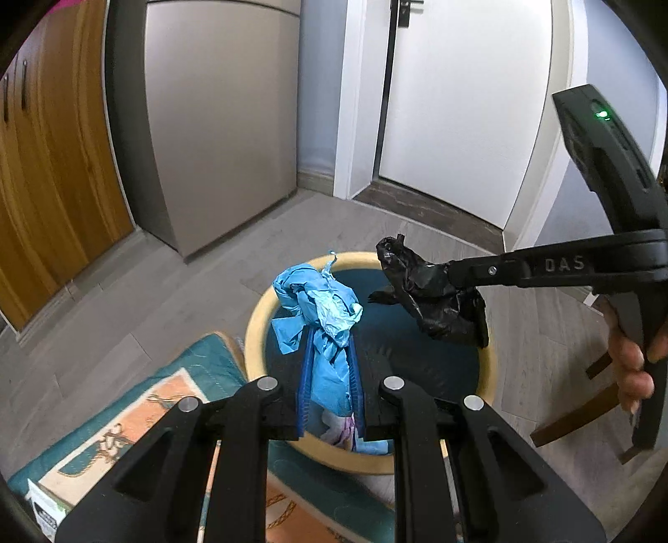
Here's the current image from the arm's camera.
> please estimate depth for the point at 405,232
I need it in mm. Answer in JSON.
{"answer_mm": 875}
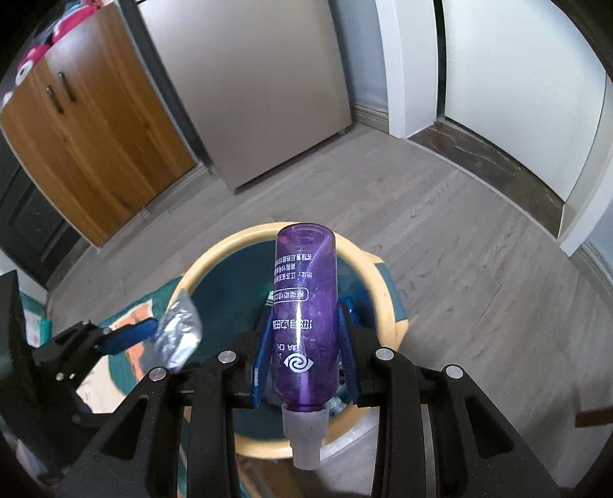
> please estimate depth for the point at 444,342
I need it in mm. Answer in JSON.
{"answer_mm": 387}
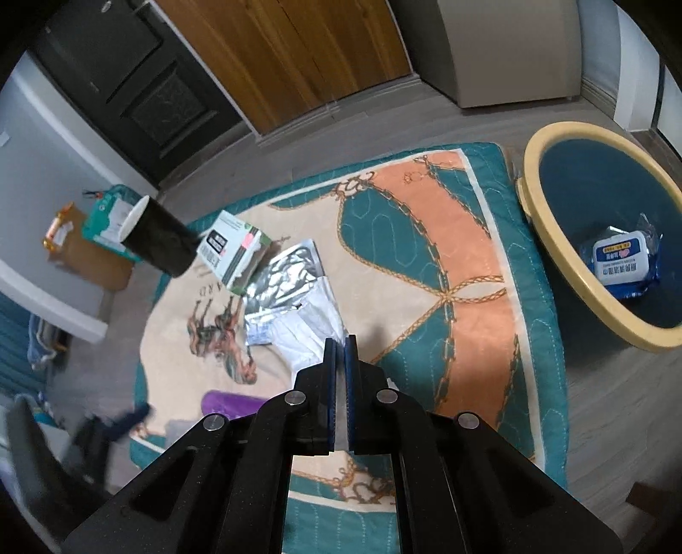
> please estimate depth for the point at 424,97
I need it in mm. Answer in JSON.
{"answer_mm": 706}
